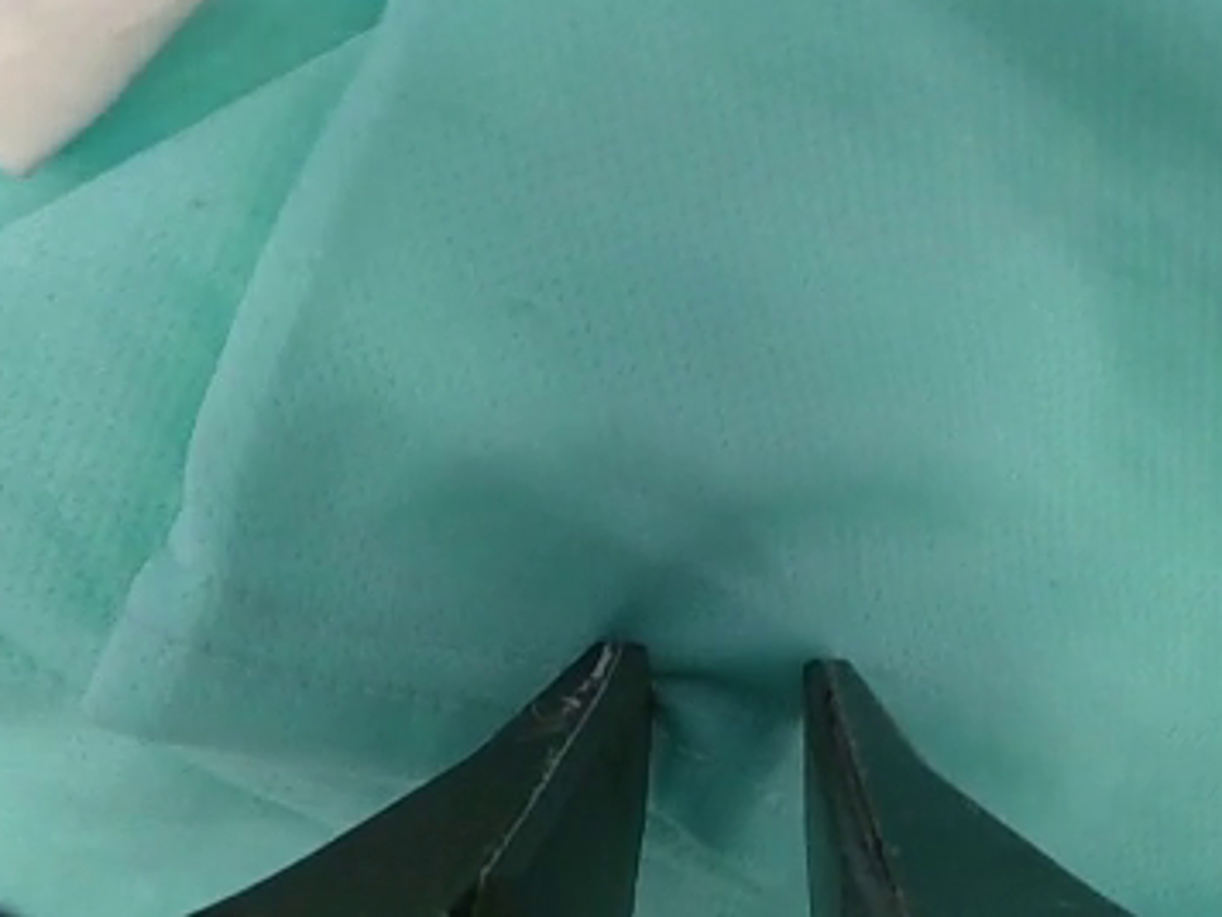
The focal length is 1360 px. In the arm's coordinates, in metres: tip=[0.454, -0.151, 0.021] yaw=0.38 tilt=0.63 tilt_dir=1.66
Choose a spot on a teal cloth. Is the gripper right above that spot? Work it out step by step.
Teal cloth: pixel (1158, 221)
Where the gripper would land: (720, 682)
Error right in the image ≈ 0.047 m
Error up in the image ≈ 0.049 m
Image right, in the arm's axes = (cos(yaw), sin(yaw)) = (cos(0.38), sin(0.38)) = (0.929, 0.371)
Image up, in the arm's axes = (-sin(yaw), cos(yaw)) = (-0.371, 0.929)
Move = error right × image right + error up × image up = 0.047 × (0.929, 0.371) + 0.049 × (-0.371, 0.929) = (0.025, 0.063) m
New position = tip + move = (0.454, -0.151) + (0.025, 0.063) = (0.479, -0.088) m
Length of the move = √(0.025² + 0.063²) = 0.068 m
Lined up (within 0.02 m)? 0.068 ≥ 0.02, so no
